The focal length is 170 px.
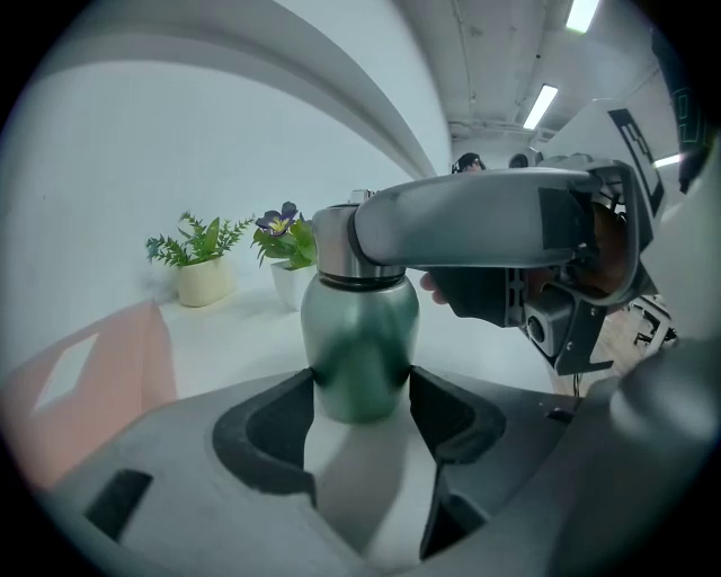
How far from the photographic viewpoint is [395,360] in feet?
0.263

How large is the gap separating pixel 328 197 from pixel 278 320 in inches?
22.42

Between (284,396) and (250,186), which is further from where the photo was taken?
(250,186)

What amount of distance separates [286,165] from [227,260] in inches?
14.01

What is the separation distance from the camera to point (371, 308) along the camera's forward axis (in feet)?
0.230

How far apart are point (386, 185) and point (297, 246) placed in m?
1.067

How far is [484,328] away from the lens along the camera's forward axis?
0.206 m

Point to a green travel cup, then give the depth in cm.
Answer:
[361, 333], 7.1 cm

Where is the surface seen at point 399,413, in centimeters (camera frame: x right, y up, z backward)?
(3.0, -9.8, -11.2)

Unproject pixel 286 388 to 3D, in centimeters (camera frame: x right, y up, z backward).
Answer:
(-3.2, -4.5, -6.5)

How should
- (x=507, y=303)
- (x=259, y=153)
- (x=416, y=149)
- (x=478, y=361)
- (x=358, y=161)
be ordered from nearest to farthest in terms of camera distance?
(x=507, y=303)
(x=478, y=361)
(x=259, y=153)
(x=358, y=161)
(x=416, y=149)

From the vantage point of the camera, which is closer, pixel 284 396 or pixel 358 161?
pixel 284 396

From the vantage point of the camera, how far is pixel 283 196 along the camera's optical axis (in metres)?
0.467

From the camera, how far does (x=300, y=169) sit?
486 mm

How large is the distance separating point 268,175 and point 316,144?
9.46 inches

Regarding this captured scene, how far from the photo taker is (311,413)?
8.1 cm

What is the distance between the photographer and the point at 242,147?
0.313 m

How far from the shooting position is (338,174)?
64.2 centimetres
